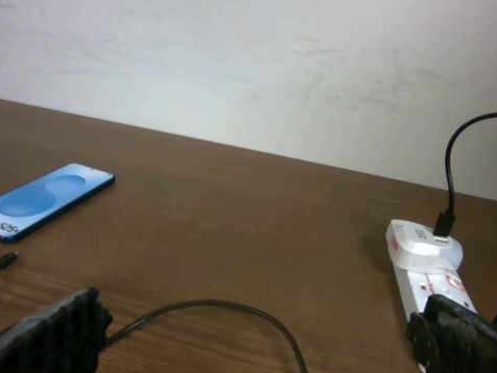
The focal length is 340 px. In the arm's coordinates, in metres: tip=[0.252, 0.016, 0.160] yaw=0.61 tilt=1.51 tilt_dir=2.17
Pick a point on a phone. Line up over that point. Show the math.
Phone: at (24, 208)
Going straight down, the gripper lands: below the image
Offset right in the image ~ -0.245 m
Offset up in the image ~ 0.243 m
Image right, in the arm's axes = (cos(yaw), sin(yaw)) = (cos(0.61), sin(0.61)) = (0.820, 0.573)
Image up, in the arm's axes = (-sin(yaw), cos(yaw)) = (-0.573, 0.820)
Move = offset right * image right + offset up * image up = -0.245 * (0.820, 0.573) + 0.243 * (-0.573, 0.820) = (-0.340, 0.059) m
Target = tip + move = (0.252, 0.016) + (-0.340, 0.059) = (-0.088, 0.075) m
Distance to move = sqrt((-0.340)**2 + 0.059**2) = 0.345 m
Lined up already (within 0.02 m)? 0.345 >= 0.02, so no
